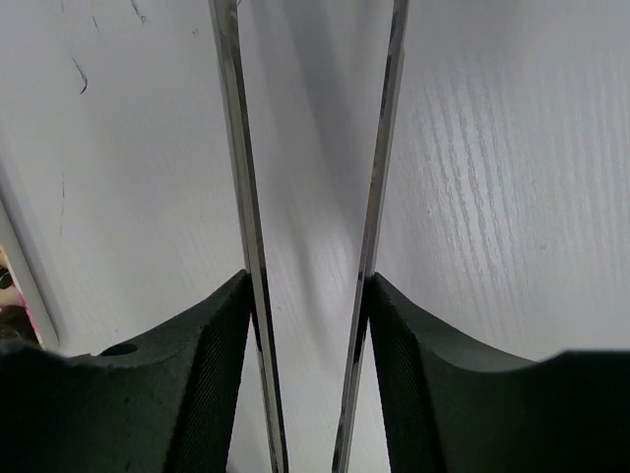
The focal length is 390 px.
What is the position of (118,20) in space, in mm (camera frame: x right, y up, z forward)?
(-86, 93, 165)

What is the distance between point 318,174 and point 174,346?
11.7 cm

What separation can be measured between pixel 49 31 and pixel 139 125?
54 mm

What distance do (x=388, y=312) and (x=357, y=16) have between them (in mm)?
119

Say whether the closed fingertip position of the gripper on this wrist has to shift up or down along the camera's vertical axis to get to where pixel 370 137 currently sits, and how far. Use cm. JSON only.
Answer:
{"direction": "up", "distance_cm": 6.1}

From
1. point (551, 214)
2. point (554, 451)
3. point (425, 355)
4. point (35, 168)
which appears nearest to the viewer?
point (554, 451)

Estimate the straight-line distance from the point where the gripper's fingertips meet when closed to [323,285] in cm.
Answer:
5.2

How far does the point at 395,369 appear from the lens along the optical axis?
0.099 m

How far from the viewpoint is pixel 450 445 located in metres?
0.065

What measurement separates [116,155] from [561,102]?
0.661 feet

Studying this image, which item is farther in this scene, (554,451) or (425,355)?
(425,355)

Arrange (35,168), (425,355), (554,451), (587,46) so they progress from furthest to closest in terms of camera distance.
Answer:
(35,168) → (587,46) → (425,355) → (554,451)

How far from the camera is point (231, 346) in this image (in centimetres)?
11.1

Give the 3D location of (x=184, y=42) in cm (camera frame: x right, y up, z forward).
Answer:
(-5.7, 8.3, 16.5)

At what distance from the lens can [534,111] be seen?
0.523 feet

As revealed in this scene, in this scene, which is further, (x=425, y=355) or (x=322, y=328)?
(x=322, y=328)

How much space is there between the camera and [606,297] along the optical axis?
185 millimetres

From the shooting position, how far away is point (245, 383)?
0.231m

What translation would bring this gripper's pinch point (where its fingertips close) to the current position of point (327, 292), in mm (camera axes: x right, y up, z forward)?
(8, -11, 52)

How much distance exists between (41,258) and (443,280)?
0.219 metres

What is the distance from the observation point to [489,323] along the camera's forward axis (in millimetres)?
198

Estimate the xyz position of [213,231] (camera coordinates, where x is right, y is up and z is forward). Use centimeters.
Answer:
(-5.2, 0.2, 19.6)

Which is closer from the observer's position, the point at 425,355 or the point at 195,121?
the point at 425,355

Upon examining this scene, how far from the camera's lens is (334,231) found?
189 mm

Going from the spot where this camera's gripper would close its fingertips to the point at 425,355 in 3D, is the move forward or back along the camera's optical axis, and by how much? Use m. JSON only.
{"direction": "back", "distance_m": 0.074}

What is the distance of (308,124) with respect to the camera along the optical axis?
0.563ft

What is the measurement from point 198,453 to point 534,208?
16.5 cm
